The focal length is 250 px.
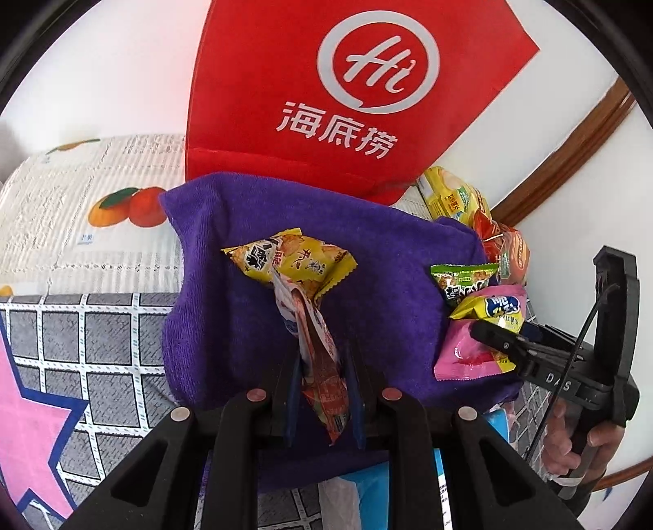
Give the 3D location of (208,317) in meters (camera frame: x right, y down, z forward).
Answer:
(-0.062, 0.019, 0.127)

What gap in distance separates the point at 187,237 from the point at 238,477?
5.77 inches

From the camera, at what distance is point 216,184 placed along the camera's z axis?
0.161m

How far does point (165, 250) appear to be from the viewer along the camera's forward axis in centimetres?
16.1

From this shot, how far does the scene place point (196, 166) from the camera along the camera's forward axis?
167 mm

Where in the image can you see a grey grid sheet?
[94, 347]

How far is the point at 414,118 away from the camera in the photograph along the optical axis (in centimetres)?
15.7

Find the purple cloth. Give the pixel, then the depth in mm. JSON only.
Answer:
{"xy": [229, 326], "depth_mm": 151}

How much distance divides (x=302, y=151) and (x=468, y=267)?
0.633ft

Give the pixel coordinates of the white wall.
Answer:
(102, 69)

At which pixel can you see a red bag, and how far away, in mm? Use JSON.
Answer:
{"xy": [327, 94], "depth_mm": 134}

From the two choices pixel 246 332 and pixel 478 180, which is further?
pixel 478 180

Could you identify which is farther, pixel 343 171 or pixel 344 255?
pixel 343 171

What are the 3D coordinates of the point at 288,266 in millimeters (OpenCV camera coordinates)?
(-20, -10, 147)

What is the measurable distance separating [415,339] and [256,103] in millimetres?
231

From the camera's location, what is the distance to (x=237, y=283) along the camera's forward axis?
0.540 feet

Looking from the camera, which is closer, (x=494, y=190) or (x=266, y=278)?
(x=266, y=278)

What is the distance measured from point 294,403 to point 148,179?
0.762 ft

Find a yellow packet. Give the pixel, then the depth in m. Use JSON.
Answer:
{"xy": [292, 261], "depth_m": 0.146}

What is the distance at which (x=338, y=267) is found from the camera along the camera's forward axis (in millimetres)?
136

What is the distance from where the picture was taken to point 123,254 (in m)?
0.144

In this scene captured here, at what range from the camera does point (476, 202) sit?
1.099 ft

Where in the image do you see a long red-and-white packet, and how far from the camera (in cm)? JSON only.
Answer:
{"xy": [316, 359], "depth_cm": 10.9}
